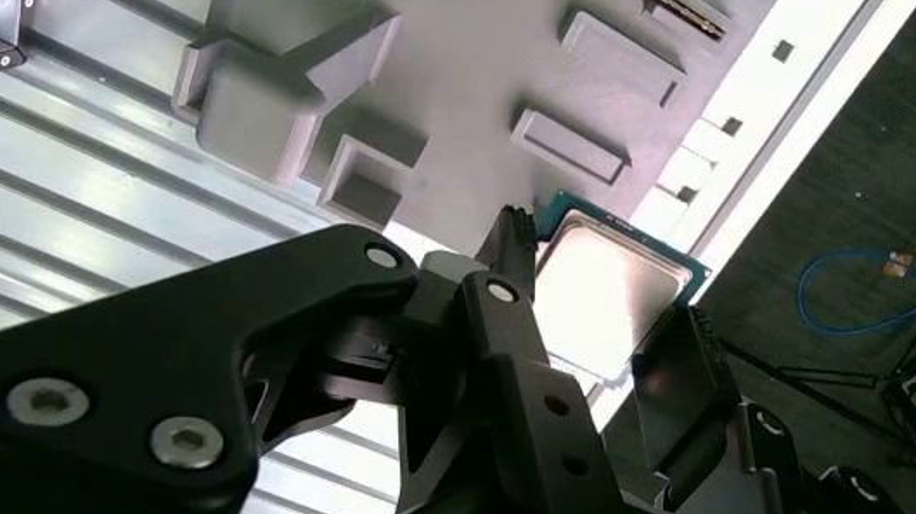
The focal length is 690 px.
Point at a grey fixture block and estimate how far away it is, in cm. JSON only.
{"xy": [593, 38], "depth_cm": 29.6}
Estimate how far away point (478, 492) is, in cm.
8.1
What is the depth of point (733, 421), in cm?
12.4
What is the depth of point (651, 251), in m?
0.159
